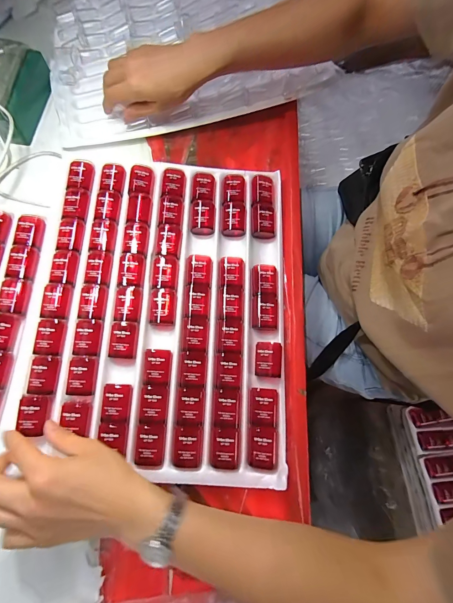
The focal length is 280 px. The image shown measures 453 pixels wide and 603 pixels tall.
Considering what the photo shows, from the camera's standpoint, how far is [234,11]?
1.430ft

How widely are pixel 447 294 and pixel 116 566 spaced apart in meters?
0.401

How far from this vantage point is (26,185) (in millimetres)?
375

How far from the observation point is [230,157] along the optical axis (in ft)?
1.393

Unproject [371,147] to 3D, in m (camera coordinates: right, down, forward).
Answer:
(0.334, -0.361, 0.695)

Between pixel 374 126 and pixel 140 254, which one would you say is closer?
pixel 140 254

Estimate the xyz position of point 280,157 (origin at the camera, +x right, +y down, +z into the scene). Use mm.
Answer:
(77, -216, 434)

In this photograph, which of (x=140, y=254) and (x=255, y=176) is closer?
(x=140, y=254)

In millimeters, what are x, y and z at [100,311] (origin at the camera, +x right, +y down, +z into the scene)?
(-152, 12, 329)

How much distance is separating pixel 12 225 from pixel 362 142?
748mm

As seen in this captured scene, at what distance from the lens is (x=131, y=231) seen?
353mm

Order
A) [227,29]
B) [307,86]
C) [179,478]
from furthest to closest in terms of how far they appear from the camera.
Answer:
[307,86] > [227,29] > [179,478]

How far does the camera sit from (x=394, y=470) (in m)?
0.632

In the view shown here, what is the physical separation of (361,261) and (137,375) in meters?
0.305

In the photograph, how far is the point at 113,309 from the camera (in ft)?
1.090

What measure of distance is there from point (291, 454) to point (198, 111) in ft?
1.535

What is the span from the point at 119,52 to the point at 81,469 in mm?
556

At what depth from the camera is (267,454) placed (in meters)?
0.308

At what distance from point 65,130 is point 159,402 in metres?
0.400

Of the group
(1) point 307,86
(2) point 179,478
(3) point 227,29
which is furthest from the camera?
(1) point 307,86

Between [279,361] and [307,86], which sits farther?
[307,86]

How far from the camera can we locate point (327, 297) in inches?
17.93

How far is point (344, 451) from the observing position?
29.22 inches
